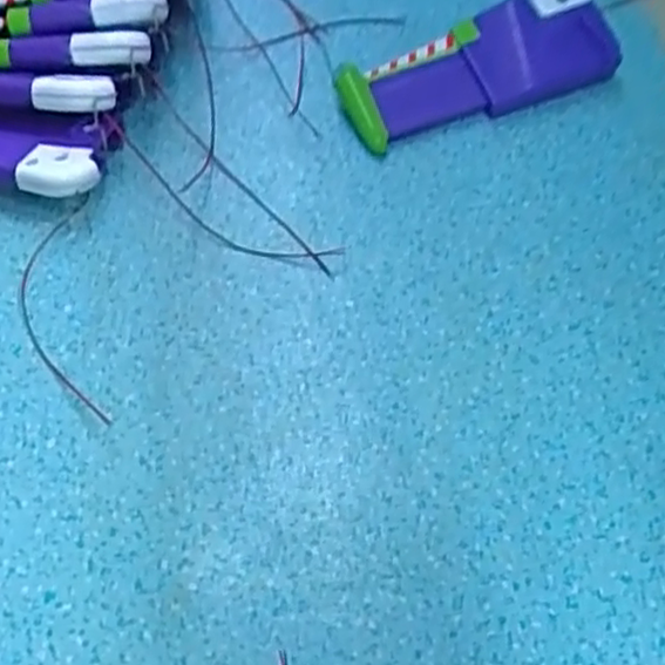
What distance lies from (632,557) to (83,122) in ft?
0.83

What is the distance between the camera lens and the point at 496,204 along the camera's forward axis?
332mm

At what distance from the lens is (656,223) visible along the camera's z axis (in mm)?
326

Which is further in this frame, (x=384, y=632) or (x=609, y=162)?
(x=609, y=162)

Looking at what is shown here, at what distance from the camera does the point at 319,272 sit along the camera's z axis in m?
0.31

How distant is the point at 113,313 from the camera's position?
305 millimetres

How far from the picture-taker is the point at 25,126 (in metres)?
0.33

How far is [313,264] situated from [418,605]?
0.13 meters

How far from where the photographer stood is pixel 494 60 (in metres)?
0.37

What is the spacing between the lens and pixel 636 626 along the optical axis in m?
0.24

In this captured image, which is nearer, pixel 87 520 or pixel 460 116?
pixel 87 520

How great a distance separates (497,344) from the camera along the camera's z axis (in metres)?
0.29

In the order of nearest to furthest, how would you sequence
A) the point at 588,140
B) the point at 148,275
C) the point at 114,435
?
1. the point at 114,435
2. the point at 148,275
3. the point at 588,140

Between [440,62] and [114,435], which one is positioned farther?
[440,62]

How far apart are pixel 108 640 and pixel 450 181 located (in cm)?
21.3

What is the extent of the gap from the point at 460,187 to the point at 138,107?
145 mm

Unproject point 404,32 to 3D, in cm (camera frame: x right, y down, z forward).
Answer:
(3.4, -14.3, 39.9)

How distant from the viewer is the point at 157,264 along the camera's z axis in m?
0.32

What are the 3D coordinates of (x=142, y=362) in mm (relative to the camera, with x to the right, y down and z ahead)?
(-67, 11, 294)

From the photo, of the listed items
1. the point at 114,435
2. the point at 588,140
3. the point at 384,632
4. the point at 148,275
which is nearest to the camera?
the point at 384,632

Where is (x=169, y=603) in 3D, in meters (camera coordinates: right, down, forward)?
(-0.049, 0.081, 0.246)

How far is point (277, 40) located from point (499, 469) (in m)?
0.24

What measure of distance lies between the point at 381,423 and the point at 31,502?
0.12 metres
